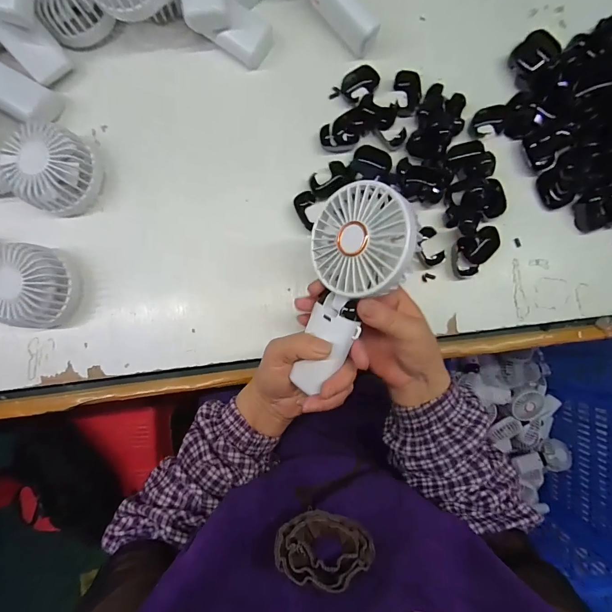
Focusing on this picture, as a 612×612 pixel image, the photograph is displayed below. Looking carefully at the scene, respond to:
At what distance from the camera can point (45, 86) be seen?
15.61 inches

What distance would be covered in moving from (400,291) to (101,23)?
1.411 ft

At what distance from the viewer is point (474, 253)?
382 millimetres

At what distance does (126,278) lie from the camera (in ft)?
1.289

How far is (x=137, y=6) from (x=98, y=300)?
29.2 cm

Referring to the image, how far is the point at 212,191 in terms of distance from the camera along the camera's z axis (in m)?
0.399

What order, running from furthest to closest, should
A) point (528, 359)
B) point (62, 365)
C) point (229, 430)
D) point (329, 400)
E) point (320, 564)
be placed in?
point (528, 359) → point (62, 365) → point (229, 430) → point (329, 400) → point (320, 564)

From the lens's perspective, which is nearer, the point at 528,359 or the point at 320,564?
the point at 320,564

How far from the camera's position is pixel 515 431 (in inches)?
35.83

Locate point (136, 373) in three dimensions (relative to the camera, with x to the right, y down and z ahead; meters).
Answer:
(-0.191, 0.078, 0.386)

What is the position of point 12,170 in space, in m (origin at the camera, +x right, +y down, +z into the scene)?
(-0.295, -0.134, 0.360)

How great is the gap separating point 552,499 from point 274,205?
1318 millimetres

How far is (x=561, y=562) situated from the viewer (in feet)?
3.258

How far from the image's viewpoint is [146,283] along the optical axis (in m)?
0.392

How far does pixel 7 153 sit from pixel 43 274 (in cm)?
12.8

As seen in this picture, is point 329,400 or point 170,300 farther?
point 170,300

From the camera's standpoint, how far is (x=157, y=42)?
415 mm

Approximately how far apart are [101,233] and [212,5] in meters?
0.261

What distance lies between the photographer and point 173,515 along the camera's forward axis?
306mm

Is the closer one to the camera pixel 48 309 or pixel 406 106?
pixel 48 309

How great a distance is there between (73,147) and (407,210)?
350 mm

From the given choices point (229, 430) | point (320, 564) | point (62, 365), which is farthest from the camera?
point (62, 365)

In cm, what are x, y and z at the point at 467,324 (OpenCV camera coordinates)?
(18.3, 2.2, 38.2)
